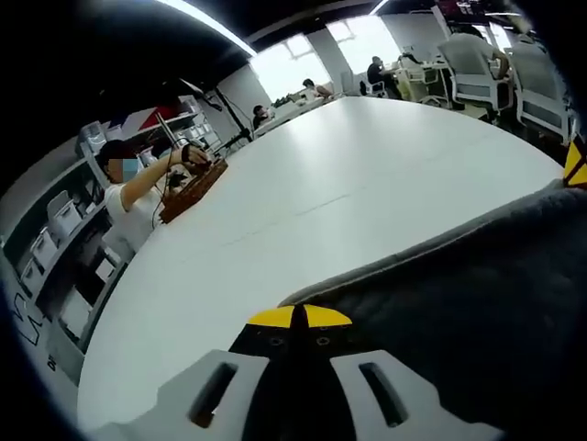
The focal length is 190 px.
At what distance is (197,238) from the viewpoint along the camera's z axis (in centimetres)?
34.7

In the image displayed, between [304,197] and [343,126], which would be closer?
[304,197]

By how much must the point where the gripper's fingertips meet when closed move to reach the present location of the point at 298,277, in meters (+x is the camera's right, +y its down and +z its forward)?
(0.004, -0.006, 0.023)

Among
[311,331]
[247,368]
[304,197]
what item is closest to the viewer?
[247,368]

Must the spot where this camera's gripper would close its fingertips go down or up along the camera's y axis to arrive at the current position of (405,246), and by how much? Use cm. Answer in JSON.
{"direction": "up", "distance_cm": 3.3}

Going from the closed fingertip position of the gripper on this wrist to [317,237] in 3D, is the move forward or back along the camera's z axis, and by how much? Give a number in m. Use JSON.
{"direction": "forward", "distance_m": 0.048}

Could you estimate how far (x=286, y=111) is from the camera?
2.765 m

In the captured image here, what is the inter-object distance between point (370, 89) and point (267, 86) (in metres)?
2.672

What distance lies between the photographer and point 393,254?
0.378 ft

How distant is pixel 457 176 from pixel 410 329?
14.2 cm

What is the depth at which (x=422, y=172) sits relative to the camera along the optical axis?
0.162m

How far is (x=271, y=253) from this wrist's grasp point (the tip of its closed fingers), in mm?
72

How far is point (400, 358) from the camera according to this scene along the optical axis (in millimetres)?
66

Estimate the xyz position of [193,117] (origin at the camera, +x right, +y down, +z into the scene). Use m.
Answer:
(-2.224, -2.224, 3.284)

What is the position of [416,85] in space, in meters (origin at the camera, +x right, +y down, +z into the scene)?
(2.369, -2.659, 2.554)

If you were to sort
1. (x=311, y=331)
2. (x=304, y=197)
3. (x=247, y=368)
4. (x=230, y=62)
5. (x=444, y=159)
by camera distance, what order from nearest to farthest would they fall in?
1. (x=247, y=368)
2. (x=311, y=331)
3. (x=444, y=159)
4. (x=304, y=197)
5. (x=230, y=62)

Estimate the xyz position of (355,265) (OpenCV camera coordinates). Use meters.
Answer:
(0.041, 0.031, 0.127)

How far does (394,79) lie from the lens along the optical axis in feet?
10.168

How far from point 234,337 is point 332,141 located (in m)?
0.382

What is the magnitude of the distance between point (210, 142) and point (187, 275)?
4194 millimetres

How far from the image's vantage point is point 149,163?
6.394ft

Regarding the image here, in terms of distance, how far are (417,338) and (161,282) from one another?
1.285ft

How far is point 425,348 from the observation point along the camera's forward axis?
2.46 inches

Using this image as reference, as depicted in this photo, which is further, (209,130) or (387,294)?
(209,130)

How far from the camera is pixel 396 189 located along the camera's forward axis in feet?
0.539

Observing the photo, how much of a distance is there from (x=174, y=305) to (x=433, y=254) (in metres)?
0.289

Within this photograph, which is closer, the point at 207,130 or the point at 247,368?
the point at 247,368
